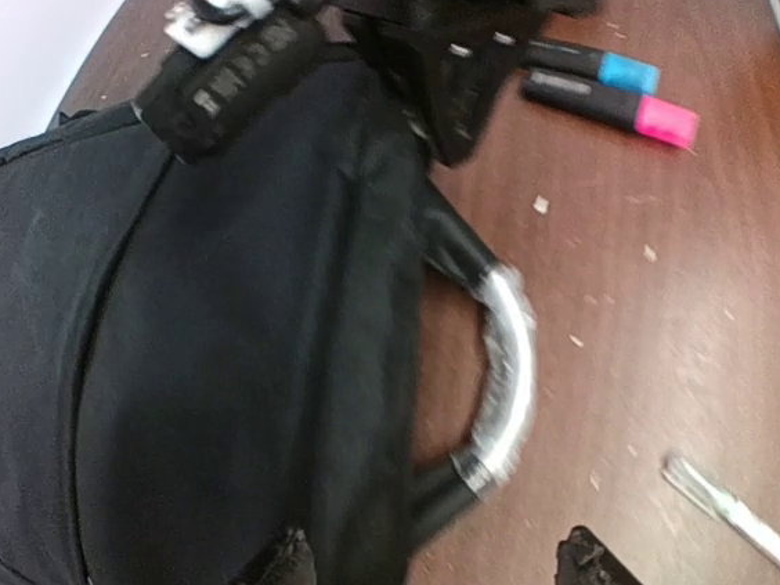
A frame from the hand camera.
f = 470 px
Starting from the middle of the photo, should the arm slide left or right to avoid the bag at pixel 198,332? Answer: right
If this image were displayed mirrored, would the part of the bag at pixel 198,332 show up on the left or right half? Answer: right
